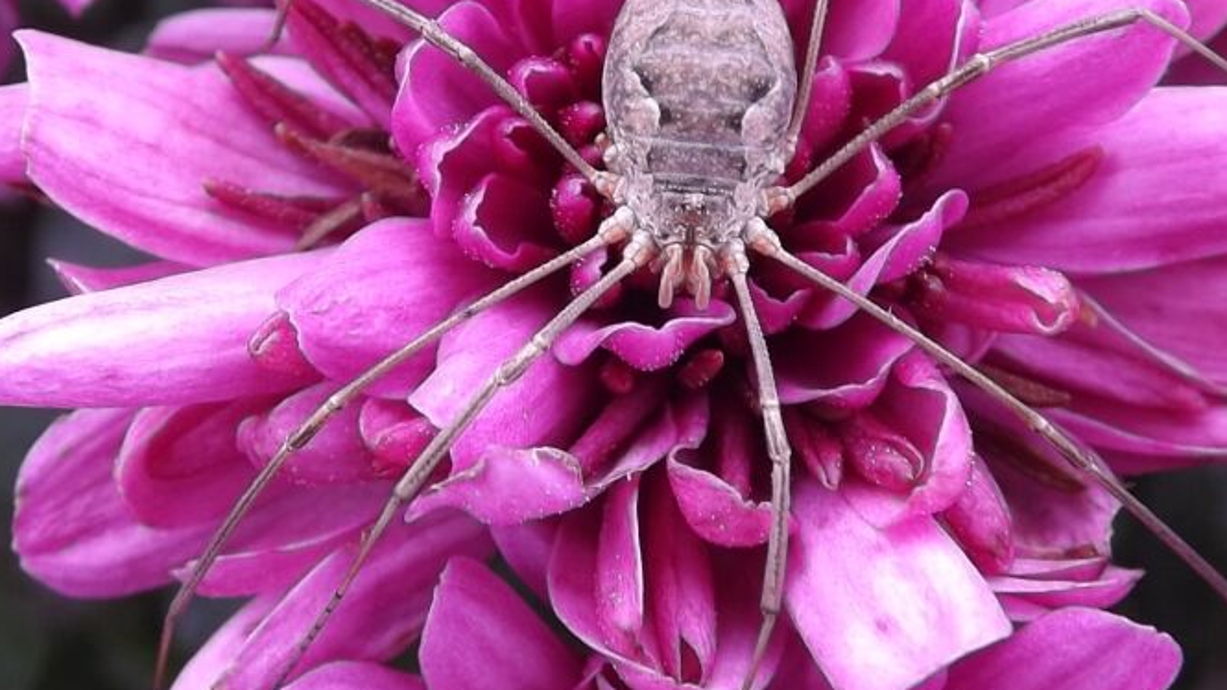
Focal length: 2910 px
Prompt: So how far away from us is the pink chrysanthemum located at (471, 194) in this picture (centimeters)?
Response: 8.1 cm

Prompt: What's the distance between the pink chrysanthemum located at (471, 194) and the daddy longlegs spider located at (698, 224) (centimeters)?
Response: 0.7 cm

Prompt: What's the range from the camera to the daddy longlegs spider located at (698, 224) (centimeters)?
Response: 8.2 cm

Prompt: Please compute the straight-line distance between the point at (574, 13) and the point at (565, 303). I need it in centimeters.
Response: 0.8 cm

